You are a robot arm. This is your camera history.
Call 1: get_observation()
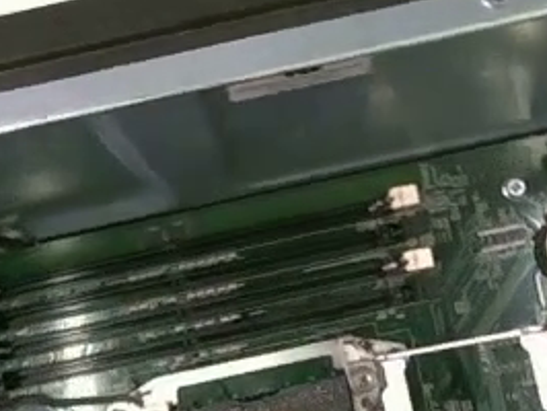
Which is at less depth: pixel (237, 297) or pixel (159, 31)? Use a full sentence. Of pixel (237, 297) and pixel (159, 31), nearest the camera position is pixel (159, 31).
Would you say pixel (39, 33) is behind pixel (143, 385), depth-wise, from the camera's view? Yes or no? No
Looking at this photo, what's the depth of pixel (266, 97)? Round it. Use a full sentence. The distance between the camera and pixel (266, 97) comes out to 18 centimetres.
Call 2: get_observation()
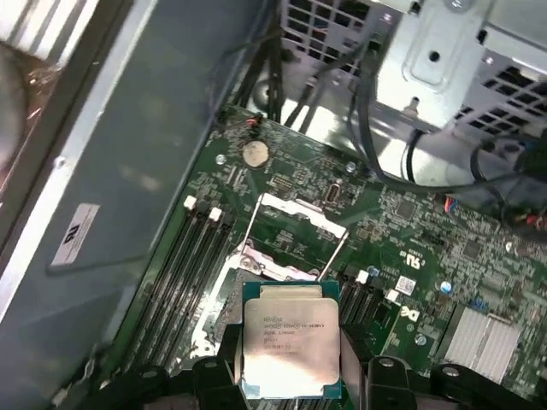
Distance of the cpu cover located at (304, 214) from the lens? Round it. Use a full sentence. The range from the camera to the cpu cover located at (304, 214) is 26 centimetres.
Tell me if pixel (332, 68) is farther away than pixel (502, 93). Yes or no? Yes
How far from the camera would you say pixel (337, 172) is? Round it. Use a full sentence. Measured from the camera, pixel (337, 172) is 26 centimetres away.
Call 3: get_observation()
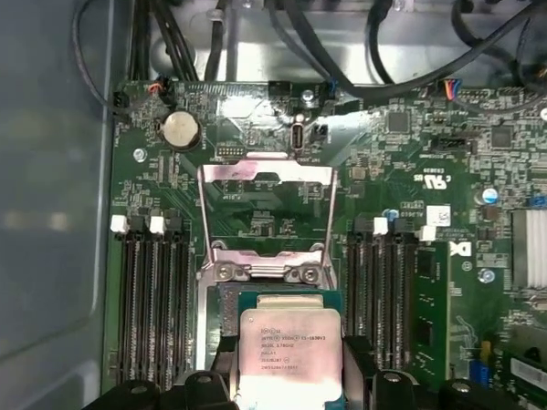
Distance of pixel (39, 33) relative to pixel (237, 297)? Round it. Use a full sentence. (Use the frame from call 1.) Pixel (39, 33) lies at a distance from pixel (237, 297) of about 15 centimetres.
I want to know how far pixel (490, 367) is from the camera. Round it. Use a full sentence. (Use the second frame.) The camera sees pixel (490, 367) at a depth of 24 centimetres.
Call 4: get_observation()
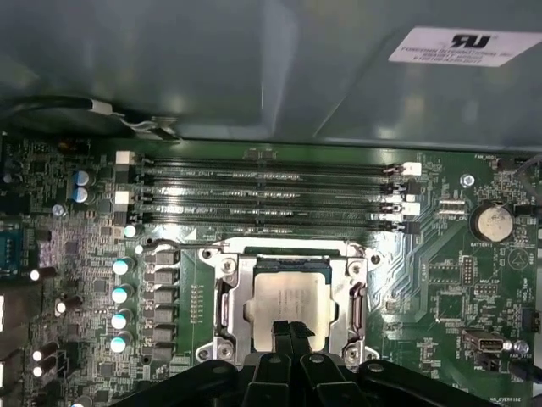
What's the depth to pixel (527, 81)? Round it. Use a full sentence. Looking through the camera, pixel (527, 81) is about 10 centimetres away.
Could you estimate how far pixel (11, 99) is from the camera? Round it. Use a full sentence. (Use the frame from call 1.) The image puts pixel (11, 99) at a depth of 13 centimetres.
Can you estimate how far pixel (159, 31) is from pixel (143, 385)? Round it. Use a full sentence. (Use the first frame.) Between pixel (143, 385) and pixel (159, 31), the distance is 16 centimetres.
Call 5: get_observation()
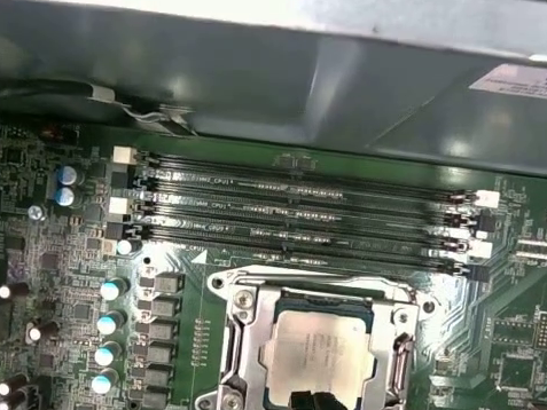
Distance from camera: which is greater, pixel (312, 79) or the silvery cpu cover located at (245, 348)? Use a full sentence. Of the two, pixel (312, 79) and the silvery cpu cover located at (245, 348), the farther is the silvery cpu cover located at (245, 348).
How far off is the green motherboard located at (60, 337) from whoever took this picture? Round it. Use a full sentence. The green motherboard located at (60, 337) appears at a camera distance of 20 centimetres.
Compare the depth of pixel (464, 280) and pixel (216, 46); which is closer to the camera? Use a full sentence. Between pixel (464, 280) and pixel (216, 46), the one closer to the camera is pixel (216, 46).
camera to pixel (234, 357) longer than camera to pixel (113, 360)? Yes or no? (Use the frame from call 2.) No
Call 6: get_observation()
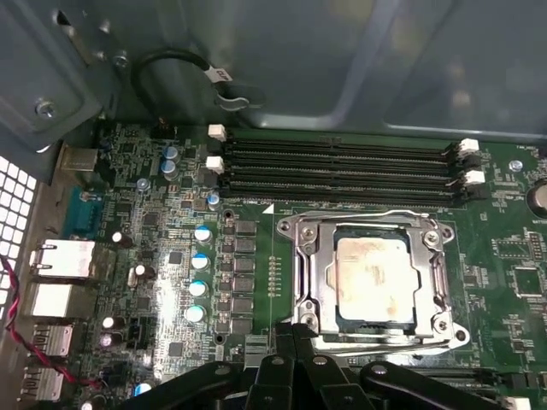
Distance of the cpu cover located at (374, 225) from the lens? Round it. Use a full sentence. The camera sees the cpu cover located at (374, 225) at a depth of 19 centimetres.
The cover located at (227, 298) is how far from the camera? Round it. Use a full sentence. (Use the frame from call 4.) The cover located at (227, 298) sits 18 centimetres from the camera.
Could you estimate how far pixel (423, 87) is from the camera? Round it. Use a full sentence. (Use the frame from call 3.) Along the camera's viewing axis, pixel (423, 87) is 21 centimetres out.
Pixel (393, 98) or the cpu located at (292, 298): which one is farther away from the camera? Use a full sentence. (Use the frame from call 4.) Of pixel (393, 98) and the cpu located at (292, 298), the more distant from the viewpoint is the cpu located at (292, 298).
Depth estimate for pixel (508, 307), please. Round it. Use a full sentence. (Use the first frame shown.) The z-distance from the camera to pixel (508, 307) is 27 centimetres.
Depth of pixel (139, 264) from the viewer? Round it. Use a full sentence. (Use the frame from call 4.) The distance from the camera to pixel (139, 264) is 19 centimetres.
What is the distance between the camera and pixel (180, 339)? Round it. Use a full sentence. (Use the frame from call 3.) The distance from the camera to pixel (180, 339) is 20 centimetres.
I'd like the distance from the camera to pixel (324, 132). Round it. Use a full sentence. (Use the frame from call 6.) From where the picture was taken, pixel (324, 132) is about 21 centimetres away.
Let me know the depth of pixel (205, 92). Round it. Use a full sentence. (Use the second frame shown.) From the lens, pixel (205, 92) is about 23 centimetres away.
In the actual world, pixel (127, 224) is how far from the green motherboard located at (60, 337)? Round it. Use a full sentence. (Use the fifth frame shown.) Pixel (127, 224) and the green motherboard located at (60, 337) are 6 centimetres apart.
